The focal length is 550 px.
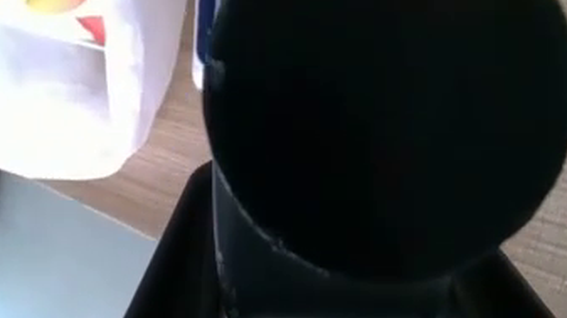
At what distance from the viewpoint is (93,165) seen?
334mm

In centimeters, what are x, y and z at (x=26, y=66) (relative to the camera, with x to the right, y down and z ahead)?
(-17.0, -6.1, 36.2)

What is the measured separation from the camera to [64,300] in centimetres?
161.3

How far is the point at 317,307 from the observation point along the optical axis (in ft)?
0.30

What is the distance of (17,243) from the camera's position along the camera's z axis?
1779 millimetres

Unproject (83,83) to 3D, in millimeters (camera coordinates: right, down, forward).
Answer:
(-143, -54, 392)

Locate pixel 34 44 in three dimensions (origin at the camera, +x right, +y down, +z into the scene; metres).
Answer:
(-0.167, -0.076, 0.370)

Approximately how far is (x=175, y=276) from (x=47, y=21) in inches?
11.30

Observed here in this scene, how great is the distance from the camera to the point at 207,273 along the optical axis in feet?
0.30

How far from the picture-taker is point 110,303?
1.49 metres

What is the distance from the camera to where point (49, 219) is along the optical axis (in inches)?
66.25

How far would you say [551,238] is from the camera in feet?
0.80

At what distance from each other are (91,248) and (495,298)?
1.60 metres

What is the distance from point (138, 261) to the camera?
144.2 cm
